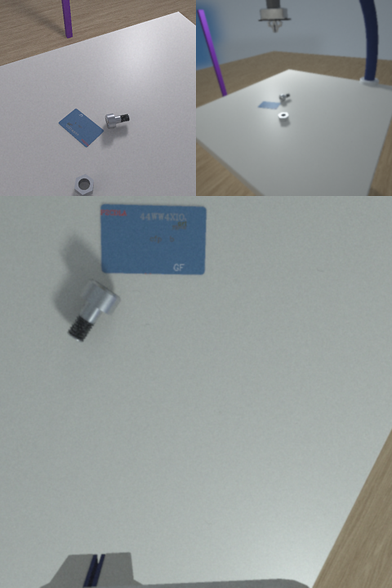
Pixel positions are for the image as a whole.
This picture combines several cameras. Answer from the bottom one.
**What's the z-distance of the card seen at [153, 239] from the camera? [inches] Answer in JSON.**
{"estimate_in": 14.9}

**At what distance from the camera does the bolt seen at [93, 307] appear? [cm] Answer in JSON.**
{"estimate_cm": 36.4}

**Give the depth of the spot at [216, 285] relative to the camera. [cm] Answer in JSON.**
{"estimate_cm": 39.0}

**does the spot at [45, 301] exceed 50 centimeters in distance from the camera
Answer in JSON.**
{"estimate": false}

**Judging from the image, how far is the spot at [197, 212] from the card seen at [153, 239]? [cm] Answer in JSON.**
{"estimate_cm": 4.2}

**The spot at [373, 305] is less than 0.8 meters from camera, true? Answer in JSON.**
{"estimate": true}

